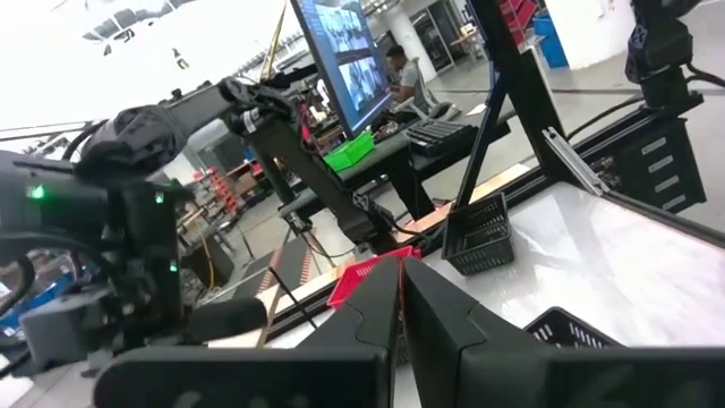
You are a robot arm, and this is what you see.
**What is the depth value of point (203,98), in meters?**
approx. 0.414 m

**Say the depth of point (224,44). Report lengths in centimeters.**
approx. 429.4 cm

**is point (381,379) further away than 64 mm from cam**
no

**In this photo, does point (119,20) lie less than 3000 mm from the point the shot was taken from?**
no

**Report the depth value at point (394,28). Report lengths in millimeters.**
approx. 4575 mm

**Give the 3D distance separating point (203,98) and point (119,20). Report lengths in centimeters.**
approx. 467.6 cm

